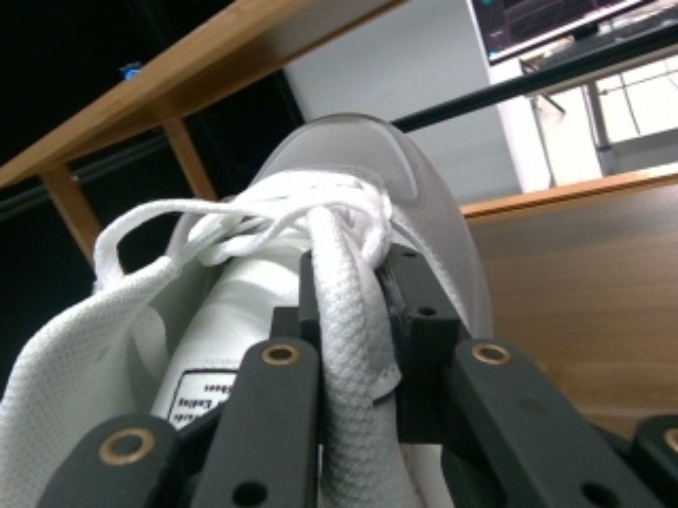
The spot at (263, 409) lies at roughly 62 millimetres from the camera.
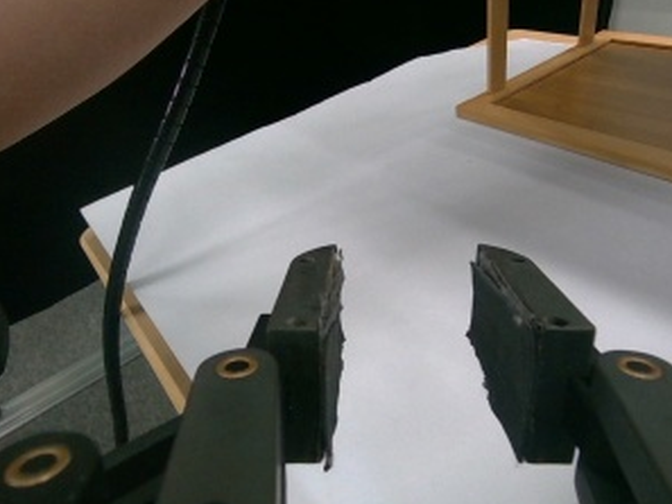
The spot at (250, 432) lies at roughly 57 millimetres from the camera.
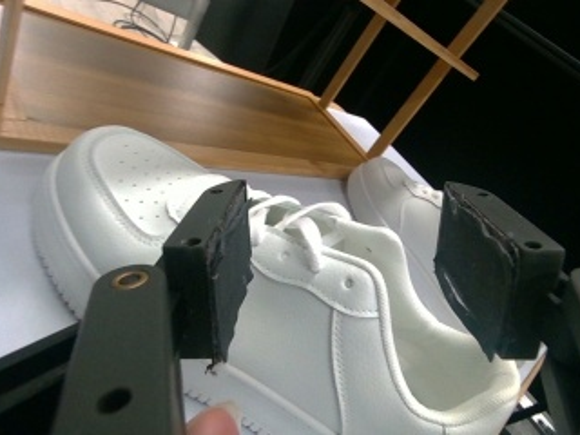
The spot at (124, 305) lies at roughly 68 millimetres from the camera.
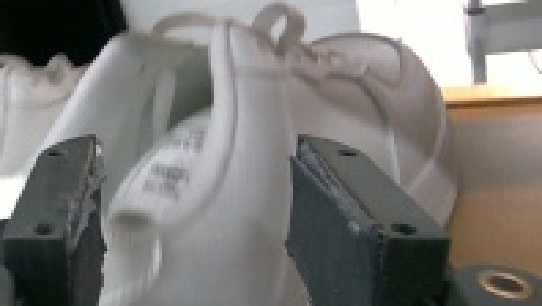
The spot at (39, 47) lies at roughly 1618 millimetres from the camera.
